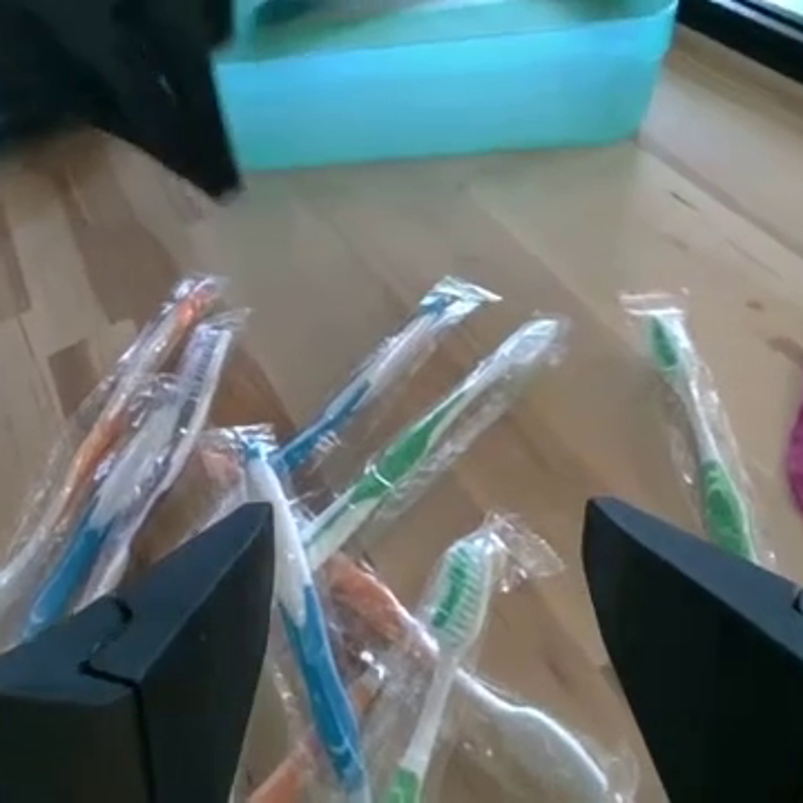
TCP advance needed to reach the light turquoise tray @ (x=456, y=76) ... 282 millimetres
alignment offset from the gripper's centerline to the light turquoise tray ... right by 27 millimetres and up by 79 millimetres
